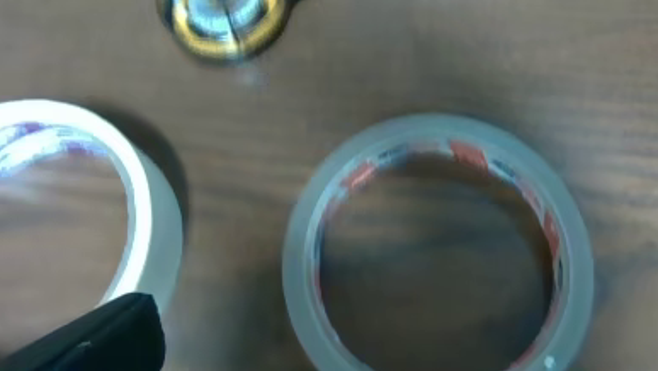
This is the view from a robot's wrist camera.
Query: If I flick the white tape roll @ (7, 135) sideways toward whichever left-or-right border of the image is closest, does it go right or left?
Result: left
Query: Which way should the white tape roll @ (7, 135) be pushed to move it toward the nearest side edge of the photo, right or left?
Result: left
